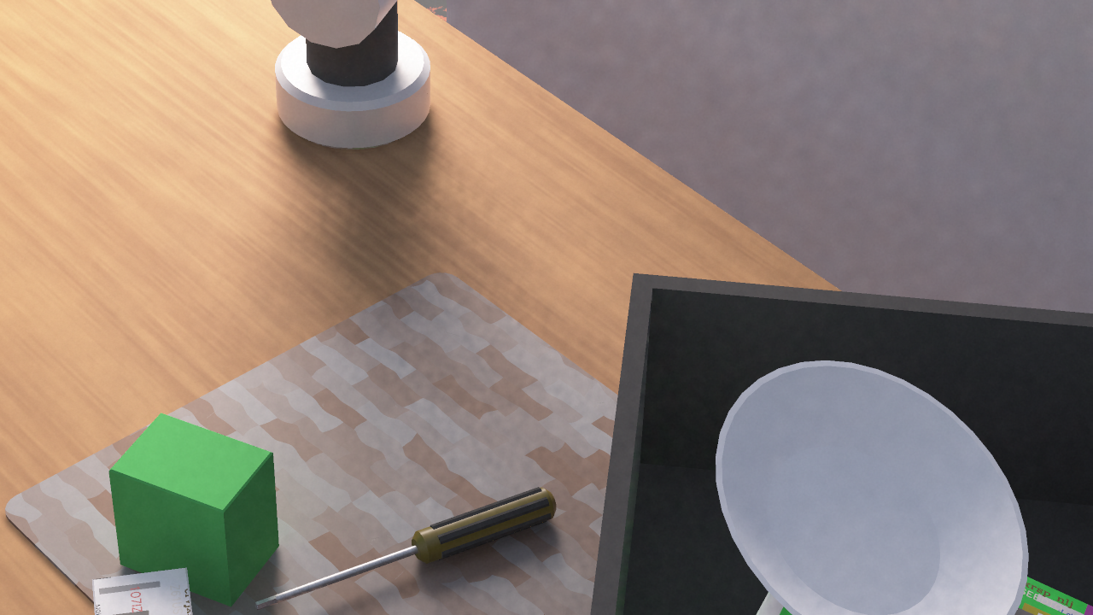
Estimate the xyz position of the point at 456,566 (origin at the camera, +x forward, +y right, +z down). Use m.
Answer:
(1.174, -0.044, 0.128)

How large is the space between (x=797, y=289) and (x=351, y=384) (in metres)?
0.261

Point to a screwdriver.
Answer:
(451, 536)

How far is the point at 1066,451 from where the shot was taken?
47.02 inches

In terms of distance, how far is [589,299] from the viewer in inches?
52.75

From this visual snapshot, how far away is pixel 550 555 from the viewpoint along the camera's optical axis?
1.182 m

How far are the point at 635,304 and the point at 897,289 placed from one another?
48.4 cm

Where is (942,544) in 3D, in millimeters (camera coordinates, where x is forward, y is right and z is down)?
(1066, 177, 106)

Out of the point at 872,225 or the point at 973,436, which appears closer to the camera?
the point at 973,436

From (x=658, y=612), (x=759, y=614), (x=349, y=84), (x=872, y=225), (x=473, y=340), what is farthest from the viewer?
(x=872, y=225)

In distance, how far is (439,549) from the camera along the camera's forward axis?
3.826 ft

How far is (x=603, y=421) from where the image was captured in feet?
4.130

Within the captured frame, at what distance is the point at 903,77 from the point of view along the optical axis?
4.925ft

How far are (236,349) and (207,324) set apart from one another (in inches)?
1.08

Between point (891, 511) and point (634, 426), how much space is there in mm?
122

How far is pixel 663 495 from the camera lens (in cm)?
121.2

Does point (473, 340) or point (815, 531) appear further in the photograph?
point (473, 340)

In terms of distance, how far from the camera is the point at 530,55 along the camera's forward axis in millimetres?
1812
